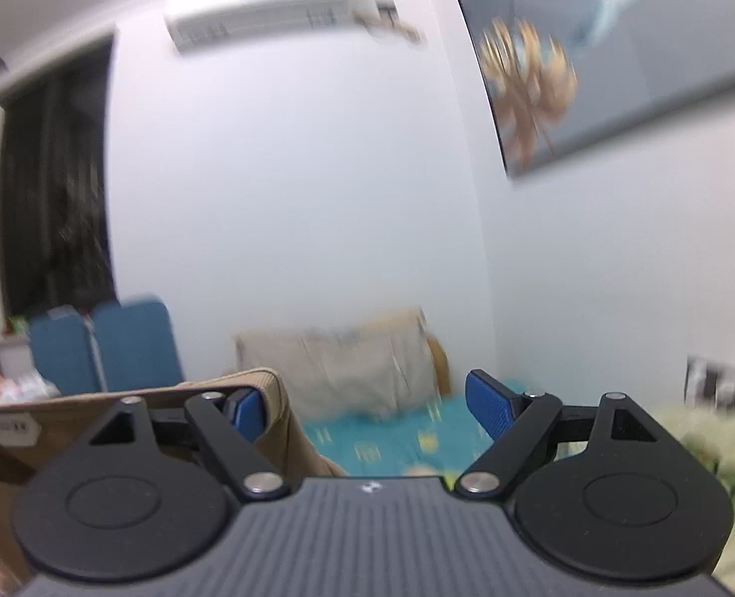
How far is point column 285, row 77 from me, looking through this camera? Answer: About 51.5 inches from the camera.
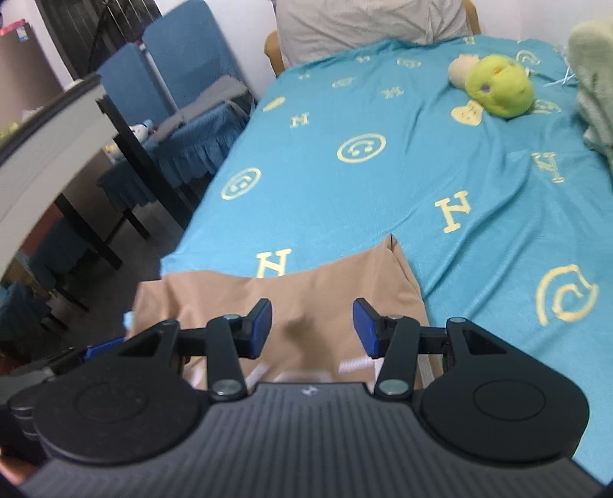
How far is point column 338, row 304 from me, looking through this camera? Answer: About 8.0 inches from the camera.
